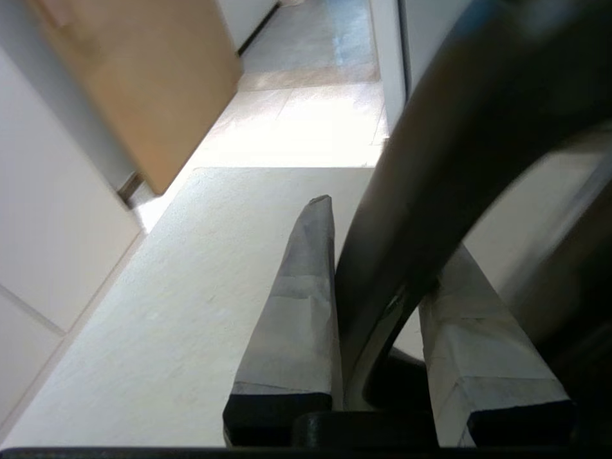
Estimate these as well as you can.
**what depth is point 313,31 at
Reply in plain English.**
Around 12.2 ft.

**depth of point 27,215
Reply in plain English.**
Close to 5.2 ft.

**how far between point 313,31 and point 530,233
Reply in plain English.**
That's roughly 12.2 ft.

